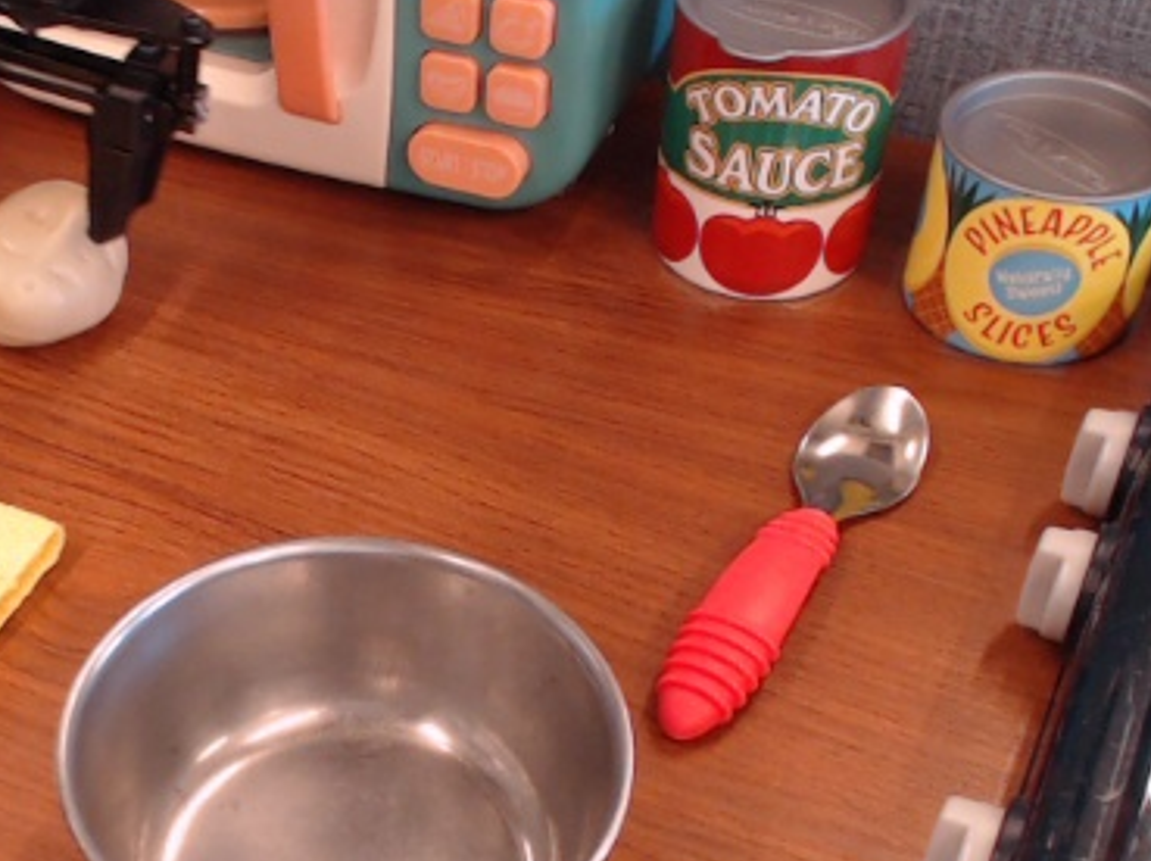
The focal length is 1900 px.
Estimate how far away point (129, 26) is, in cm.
49.0
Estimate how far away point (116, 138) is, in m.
0.51
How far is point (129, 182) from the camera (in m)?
0.52
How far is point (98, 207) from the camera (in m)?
0.53
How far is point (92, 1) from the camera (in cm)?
49.6
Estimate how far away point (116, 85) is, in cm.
49.7
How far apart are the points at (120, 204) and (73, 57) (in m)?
0.04
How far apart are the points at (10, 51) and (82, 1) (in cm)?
2.8
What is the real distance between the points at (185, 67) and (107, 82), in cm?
2.2
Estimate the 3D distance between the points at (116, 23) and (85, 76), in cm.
2.3
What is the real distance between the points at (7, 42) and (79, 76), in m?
0.02
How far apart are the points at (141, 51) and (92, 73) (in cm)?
1.5
